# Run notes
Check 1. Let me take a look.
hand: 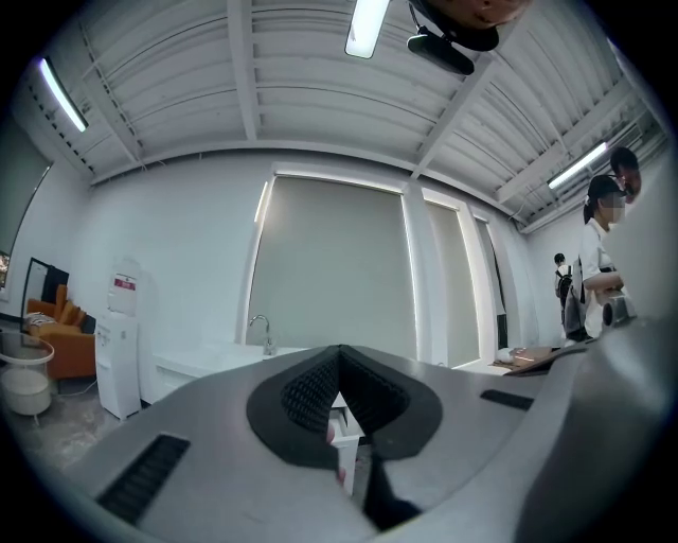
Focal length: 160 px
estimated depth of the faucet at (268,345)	0.9 metres
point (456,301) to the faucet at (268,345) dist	1.9 metres
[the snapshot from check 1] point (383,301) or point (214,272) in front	point (214,272)
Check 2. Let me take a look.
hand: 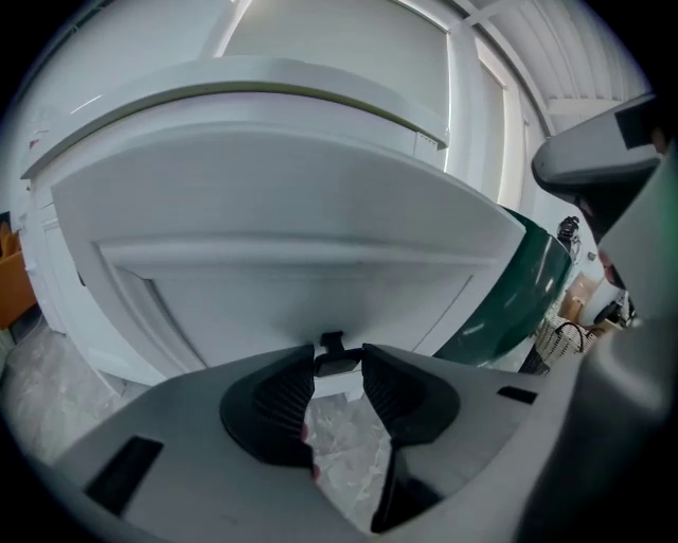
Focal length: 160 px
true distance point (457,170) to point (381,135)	1.1 metres
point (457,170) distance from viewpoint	0.8 metres
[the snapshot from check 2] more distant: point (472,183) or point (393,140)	point (472,183)
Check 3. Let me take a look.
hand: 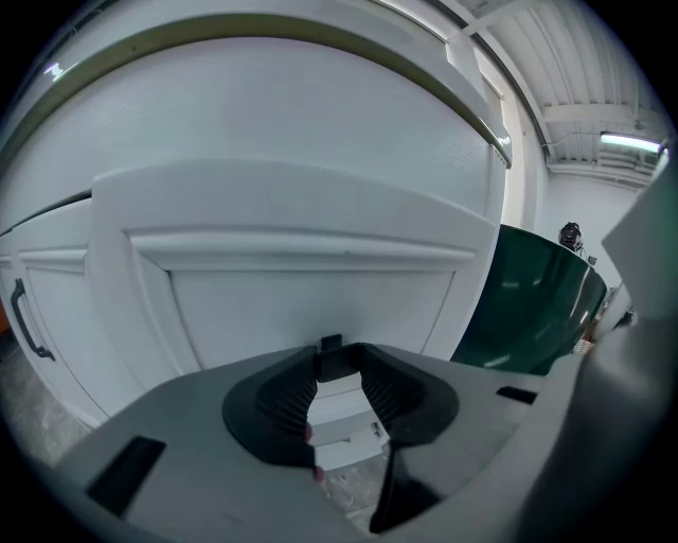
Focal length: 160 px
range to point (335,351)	0.1 metres
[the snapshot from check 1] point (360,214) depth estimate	1.6 metres
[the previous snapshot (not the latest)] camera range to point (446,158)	0.9 metres
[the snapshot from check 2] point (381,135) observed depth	0.2 metres
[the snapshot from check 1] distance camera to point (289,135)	1.4 metres
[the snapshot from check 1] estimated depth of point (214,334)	0.9 metres
